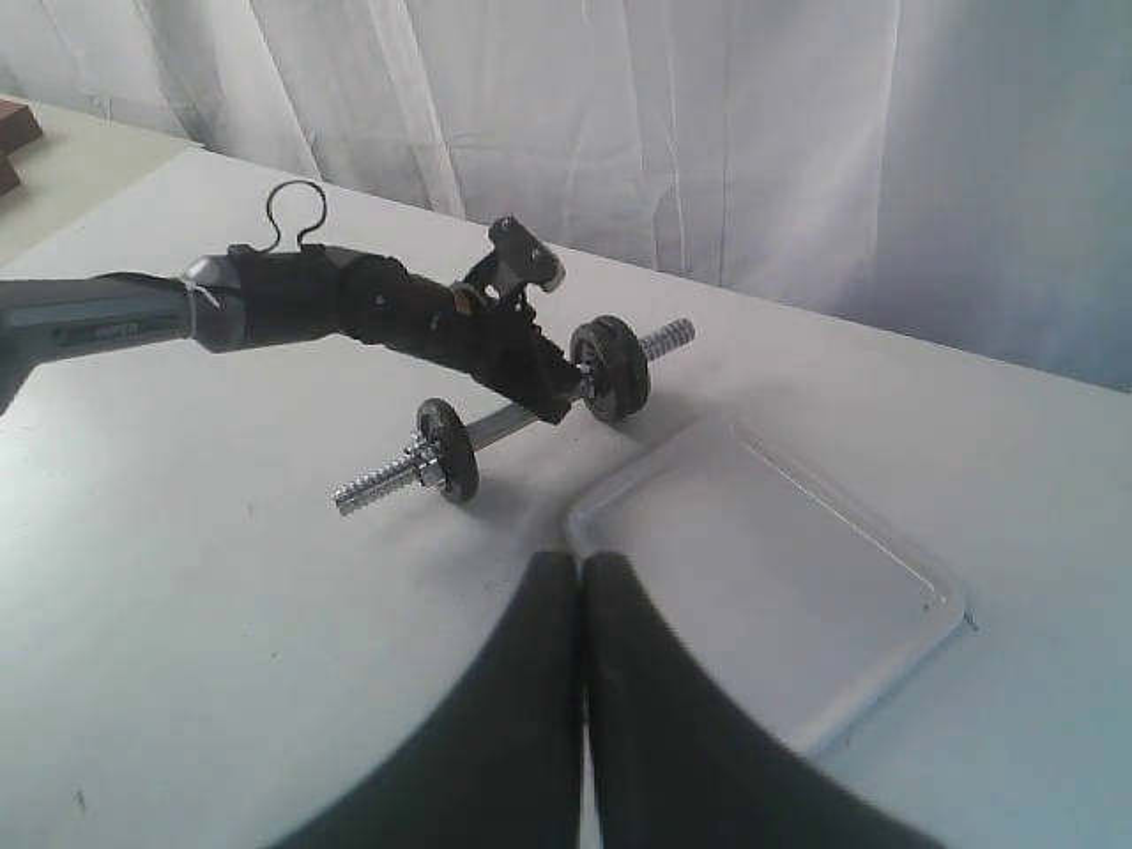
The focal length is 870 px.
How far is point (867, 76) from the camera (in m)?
0.74
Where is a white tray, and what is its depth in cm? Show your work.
Pixel: (803, 605)
Edge pixels: (647, 455), (892, 685)
Size in the image = sqrt((892 - 647)^2 + (685 - 455)^2) = 336 px
True size ≈ 26.6 cm
Distance from the camera = focal length * true size / size in the image = 870 * 26.6 / 336 = 68.9 cm
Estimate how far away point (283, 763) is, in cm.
61.0
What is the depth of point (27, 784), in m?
0.62
